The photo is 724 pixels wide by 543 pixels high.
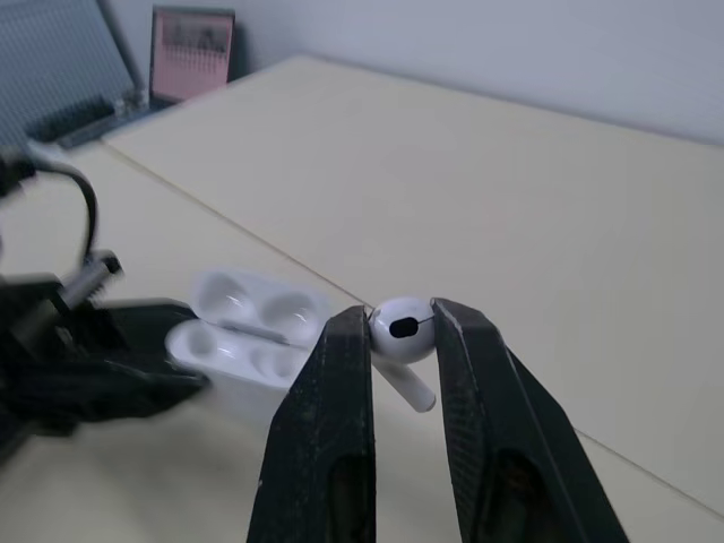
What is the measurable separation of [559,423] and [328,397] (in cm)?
3.4

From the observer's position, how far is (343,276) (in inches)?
14.82

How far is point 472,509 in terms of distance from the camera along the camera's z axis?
0.067m

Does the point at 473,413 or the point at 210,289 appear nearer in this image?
the point at 473,413

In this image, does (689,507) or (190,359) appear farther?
(689,507)

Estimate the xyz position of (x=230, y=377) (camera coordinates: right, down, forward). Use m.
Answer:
(-0.036, 0.028, 0.119)

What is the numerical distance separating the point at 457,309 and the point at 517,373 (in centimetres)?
2.3

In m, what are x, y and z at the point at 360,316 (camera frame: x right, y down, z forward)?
(-0.001, 0.009, 0.089)

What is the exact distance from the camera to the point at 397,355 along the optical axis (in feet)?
0.305

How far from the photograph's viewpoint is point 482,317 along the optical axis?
0.085 m

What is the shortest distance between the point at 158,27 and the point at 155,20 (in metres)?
0.020

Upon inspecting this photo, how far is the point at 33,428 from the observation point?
15.7 centimetres

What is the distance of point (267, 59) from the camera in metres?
0.900

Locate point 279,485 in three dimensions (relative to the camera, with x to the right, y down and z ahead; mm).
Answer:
(-11, 28, 57)

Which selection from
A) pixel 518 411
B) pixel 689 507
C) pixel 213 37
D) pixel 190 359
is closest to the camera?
pixel 518 411

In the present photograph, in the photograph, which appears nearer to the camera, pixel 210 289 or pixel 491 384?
pixel 491 384

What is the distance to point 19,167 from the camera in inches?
6.90

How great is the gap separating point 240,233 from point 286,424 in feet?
1.306

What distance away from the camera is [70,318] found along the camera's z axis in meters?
0.173

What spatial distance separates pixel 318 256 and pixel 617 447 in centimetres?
26.6

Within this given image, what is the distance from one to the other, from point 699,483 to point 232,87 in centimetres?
80.4

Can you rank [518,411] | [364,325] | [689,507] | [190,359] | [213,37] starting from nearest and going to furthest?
[518,411] → [364,325] → [190,359] → [689,507] → [213,37]

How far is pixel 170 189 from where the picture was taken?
524 millimetres
